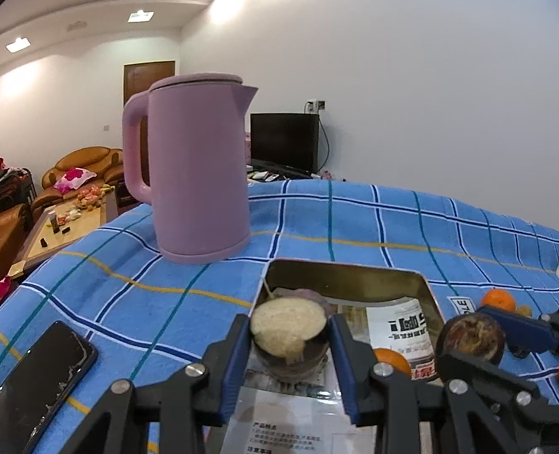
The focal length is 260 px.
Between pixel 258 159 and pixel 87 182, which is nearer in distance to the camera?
pixel 258 159

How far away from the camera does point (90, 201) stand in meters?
1.544

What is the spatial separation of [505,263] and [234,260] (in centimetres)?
45.5

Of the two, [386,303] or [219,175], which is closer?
[386,303]

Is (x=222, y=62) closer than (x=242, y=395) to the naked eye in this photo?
No

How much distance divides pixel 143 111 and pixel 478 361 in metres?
0.400

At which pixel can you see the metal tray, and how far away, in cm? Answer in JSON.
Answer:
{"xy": [346, 269], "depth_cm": 23.0}

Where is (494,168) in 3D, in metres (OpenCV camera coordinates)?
(1.125, -0.358, 0.974)

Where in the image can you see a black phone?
(39, 393)

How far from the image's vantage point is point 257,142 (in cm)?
221.5

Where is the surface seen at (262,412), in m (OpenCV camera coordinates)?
(-0.013, 0.123, 0.138)

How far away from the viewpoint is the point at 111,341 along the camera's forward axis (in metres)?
0.179

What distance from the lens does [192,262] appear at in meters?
0.309

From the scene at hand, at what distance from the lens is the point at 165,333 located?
196 millimetres

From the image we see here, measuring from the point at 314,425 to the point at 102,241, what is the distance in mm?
337

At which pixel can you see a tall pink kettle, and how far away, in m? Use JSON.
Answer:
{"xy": [197, 172], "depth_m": 0.276}

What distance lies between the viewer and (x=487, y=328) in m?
0.089

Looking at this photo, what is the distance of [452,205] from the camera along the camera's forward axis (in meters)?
0.395

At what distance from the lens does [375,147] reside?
5.043ft

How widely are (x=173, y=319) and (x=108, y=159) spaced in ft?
12.176
